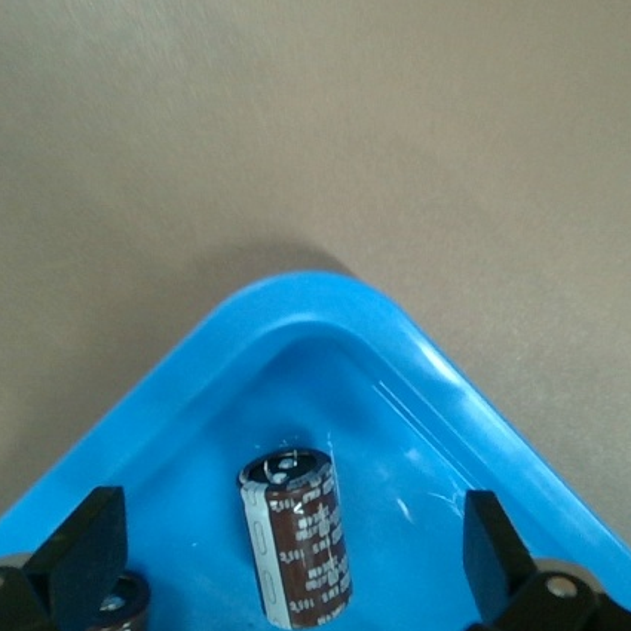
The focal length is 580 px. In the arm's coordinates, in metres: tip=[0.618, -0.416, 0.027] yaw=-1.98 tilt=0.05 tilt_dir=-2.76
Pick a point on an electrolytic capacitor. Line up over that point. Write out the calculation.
Electrolytic capacitor: pixel (296, 536)
Going straight down, the gripper lands at: (295, 509)
Gap right in the image ≈ 0.000 m
Gap up in the image ≈ -0.009 m
Image right, in the arm's axes = (cos(yaw), sin(yaw)) = (cos(-1.98), sin(-1.98)) = (-0.398, -0.917)
Image up, in the arm's axes = (-sin(yaw), cos(yaw)) = (0.917, -0.398)
Move = gap right * image right + gap up * image up = 0.000 * (-0.398, -0.917) + (-0.009) * (0.917, -0.398) = (-0.008, 0.004) m
Target = tip + move = (0.618, -0.416) + (-0.008, 0.004) = (0.610, -0.412) m
Distance to move = sqrt((-0.008)^2 + 0.004^2) = 0.009 m
Lined up before moving (within 0.02 m)? 0.009 < 0.02, so yes
